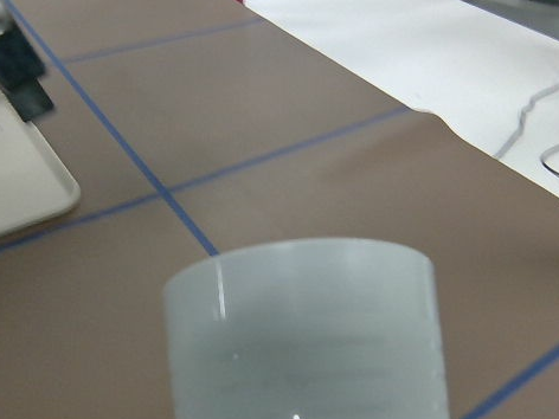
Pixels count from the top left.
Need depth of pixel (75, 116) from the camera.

77.2 cm

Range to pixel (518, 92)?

110.3 cm

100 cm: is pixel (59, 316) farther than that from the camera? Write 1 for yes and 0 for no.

0

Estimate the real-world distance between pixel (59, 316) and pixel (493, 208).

48.7 cm

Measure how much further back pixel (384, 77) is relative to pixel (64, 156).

43.4 cm

